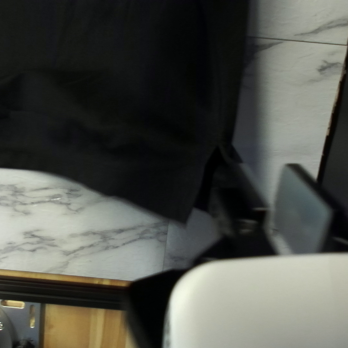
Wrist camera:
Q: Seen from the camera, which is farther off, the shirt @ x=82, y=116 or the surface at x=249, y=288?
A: The shirt @ x=82, y=116
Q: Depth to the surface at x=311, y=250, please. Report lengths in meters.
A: 0.132 m
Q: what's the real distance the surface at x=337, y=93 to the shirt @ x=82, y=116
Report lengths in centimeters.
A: 26.1 cm
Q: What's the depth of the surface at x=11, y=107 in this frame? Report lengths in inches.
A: 13.1 in
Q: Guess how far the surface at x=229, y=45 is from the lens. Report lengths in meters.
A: 0.336 m
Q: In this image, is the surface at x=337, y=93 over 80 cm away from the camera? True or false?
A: False
